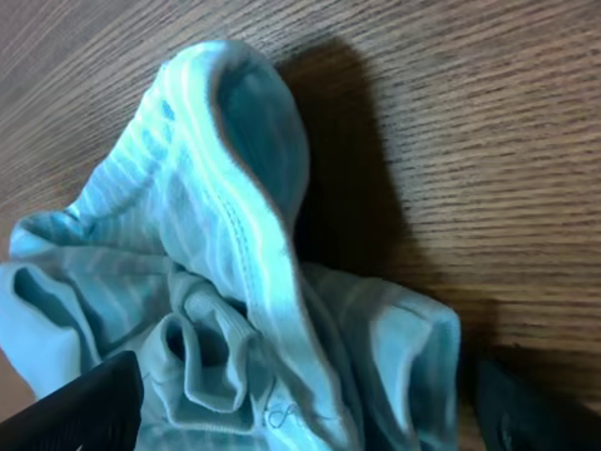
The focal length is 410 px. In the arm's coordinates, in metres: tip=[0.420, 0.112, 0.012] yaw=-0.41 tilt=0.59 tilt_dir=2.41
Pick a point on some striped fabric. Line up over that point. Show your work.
Striped fabric: pixel (298, 355)
Spot straight below the gripper: (317, 373)
Error right in the image ≈ -0.001 m
Error up in the image ≈ 0.007 m
Image right, in the arm's axes = (cos(yaw), sin(yaw)) = (cos(-0.41), sin(-0.41)) = (0.917, -0.399)
Image up, in the arm's axes = (-sin(yaw), cos(yaw)) = (0.399, 0.917)
Move = error right × image right + error up × image up = -0.001 × (0.917, -0.399) + 0.007 × (0.399, 0.917) = (0.002, 0.007) m
Target = tip + move = (0.420, 0.112) + (0.002, 0.007) = (0.422, 0.119) m
Length of the move = √(0.002² + 0.007²) = 0.007 m
Lined up before moving (within 0.02 m)? 0.007 < 0.02, so yes
